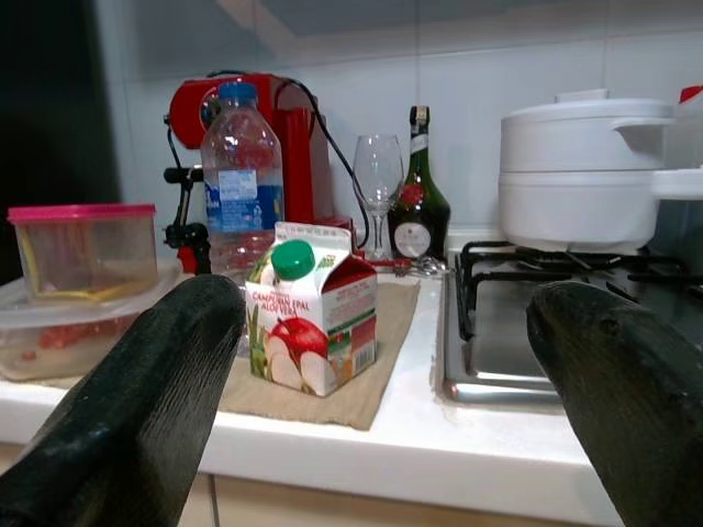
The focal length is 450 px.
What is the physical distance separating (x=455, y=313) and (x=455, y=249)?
0.328 m

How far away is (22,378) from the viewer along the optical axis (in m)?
0.324

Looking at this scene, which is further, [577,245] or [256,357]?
[577,245]

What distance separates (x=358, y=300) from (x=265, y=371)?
82mm

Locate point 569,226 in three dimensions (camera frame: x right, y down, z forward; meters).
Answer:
(0.249, -0.035, 0.513)

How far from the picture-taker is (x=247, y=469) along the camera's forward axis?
269mm

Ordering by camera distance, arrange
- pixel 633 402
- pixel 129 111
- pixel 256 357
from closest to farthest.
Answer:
pixel 633 402 → pixel 256 357 → pixel 129 111

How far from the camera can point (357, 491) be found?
25.6cm

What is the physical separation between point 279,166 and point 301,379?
166mm

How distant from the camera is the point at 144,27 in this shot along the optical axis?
848mm

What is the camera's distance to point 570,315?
0.279 feet

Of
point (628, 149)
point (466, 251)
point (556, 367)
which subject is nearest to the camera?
point (556, 367)

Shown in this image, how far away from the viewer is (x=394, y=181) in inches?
26.23

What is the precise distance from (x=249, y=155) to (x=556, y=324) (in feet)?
0.951

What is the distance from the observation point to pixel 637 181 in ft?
1.623

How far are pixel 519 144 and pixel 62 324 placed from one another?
1.660ft

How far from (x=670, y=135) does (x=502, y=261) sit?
0.827ft

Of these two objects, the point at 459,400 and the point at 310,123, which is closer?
the point at 459,400

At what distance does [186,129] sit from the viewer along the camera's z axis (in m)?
0.629

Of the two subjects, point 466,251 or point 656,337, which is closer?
point 656,337

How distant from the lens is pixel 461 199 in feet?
2.468

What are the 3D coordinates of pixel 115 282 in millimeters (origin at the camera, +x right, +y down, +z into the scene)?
(-172, 19, 323)

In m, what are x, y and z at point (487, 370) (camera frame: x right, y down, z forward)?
(0.089, 0.075, 0.296)
